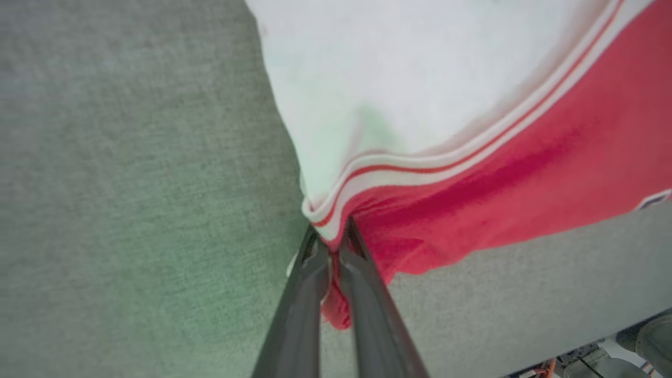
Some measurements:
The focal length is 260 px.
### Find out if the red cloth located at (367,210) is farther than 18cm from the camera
No

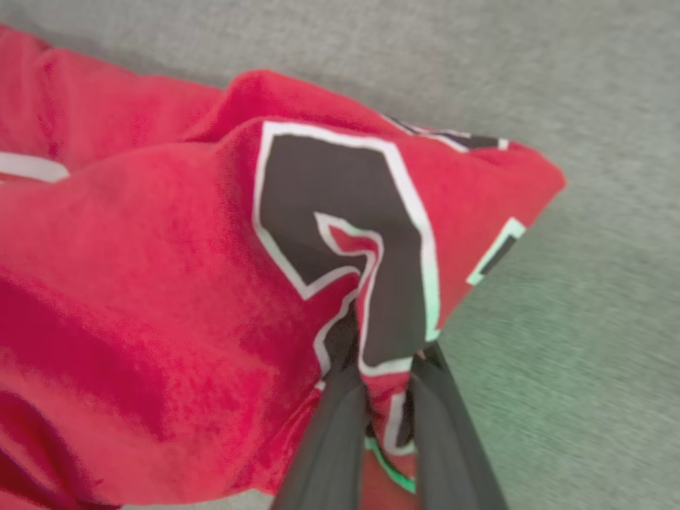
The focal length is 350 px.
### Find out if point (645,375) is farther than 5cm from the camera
Yes

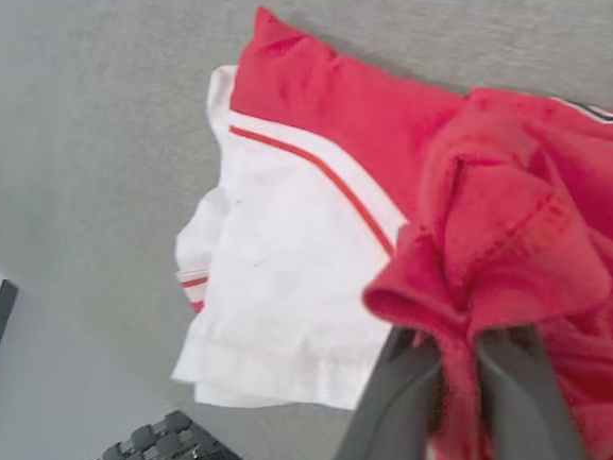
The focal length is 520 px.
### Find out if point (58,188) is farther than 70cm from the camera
No

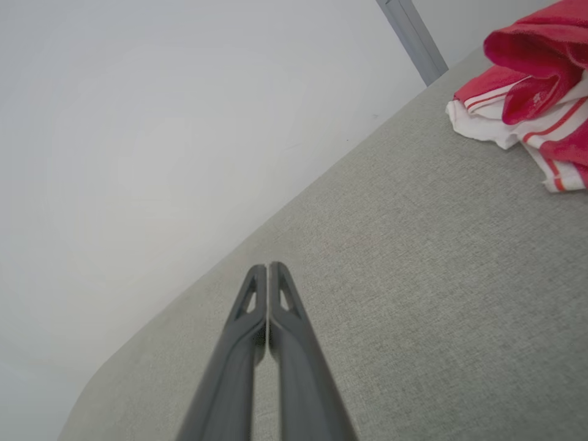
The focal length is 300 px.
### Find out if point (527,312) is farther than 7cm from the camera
Yes

